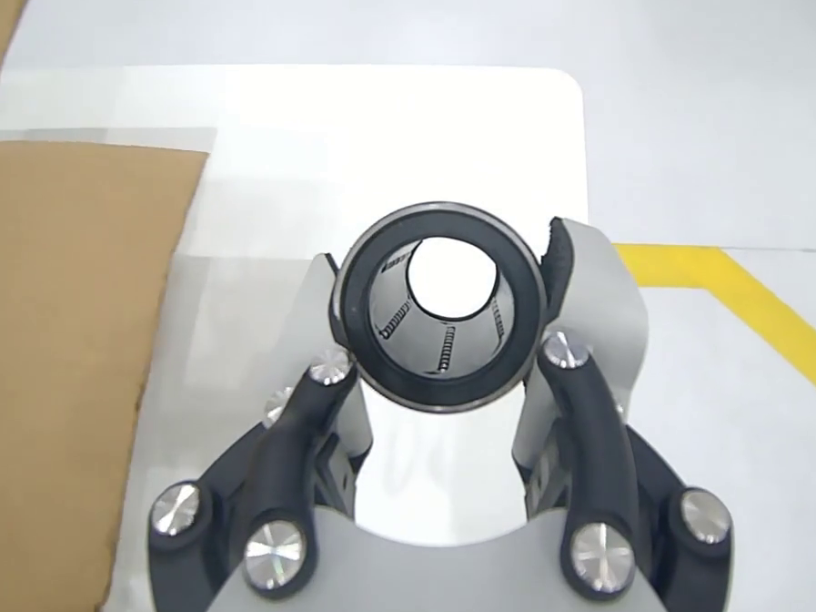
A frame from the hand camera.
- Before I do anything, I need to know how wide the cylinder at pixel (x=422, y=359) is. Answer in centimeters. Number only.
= 4.7
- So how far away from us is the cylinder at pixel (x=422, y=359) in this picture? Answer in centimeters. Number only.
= 10.7
